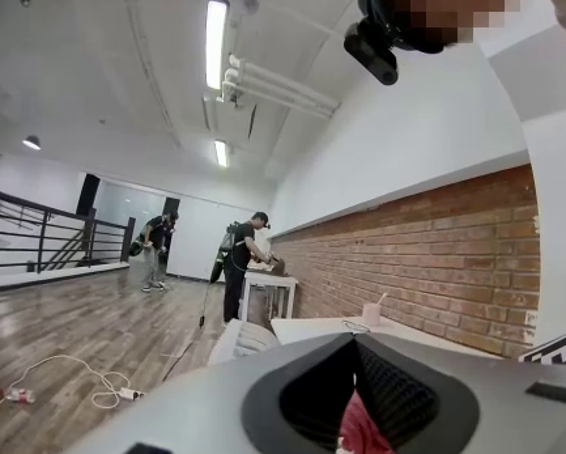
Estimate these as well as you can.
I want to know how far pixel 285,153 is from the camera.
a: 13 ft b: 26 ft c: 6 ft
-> a: 13 ft
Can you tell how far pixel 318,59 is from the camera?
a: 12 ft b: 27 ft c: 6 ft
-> c: 6 ft
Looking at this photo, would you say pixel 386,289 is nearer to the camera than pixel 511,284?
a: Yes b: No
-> b: No
